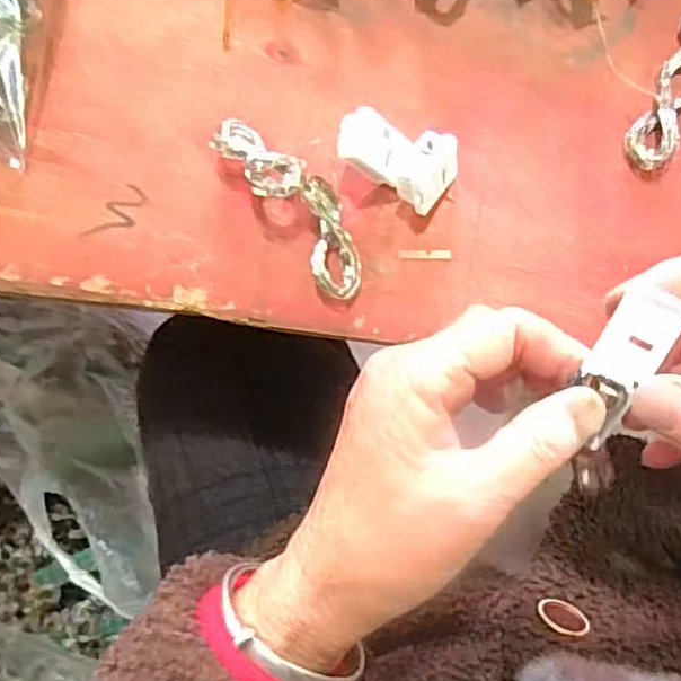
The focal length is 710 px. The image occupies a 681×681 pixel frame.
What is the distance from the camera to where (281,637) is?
0.209m

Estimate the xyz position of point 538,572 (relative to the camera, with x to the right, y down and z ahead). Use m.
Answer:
(0.093, 0.108, 0.304)

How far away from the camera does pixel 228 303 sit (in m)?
0.311

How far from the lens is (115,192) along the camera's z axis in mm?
330

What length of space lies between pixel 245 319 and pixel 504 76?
0.149m

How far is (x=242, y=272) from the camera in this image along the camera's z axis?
314 millimetres

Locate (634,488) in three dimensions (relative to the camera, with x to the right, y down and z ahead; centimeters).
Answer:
(17.1, 8.6, 37.6)

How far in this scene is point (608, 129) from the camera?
29.7cm

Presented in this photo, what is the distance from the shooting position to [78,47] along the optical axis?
0.348m

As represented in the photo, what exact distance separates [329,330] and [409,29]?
132 mm

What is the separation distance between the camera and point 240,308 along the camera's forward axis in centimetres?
31.0

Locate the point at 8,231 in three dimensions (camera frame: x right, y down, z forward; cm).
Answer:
(-13.3, -4.0, 33.7)

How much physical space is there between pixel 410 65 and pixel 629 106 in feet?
0.306

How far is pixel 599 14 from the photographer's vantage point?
0.994 ft

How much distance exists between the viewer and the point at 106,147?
0.336m
